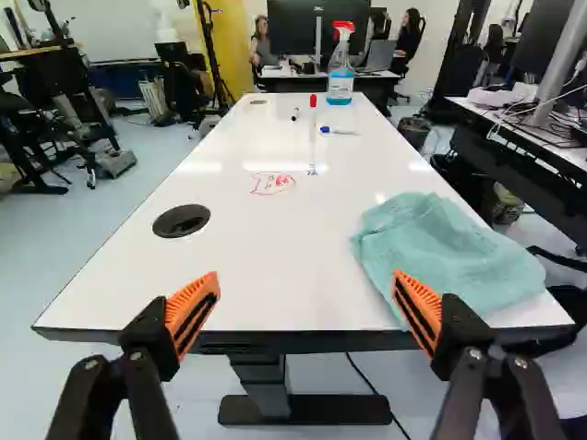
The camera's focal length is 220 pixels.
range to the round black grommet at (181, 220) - 0.31 m
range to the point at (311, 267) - 0.25 m
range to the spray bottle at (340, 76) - 0.88 m
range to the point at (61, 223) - 1.60 m
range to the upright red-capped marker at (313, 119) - 0.80 m
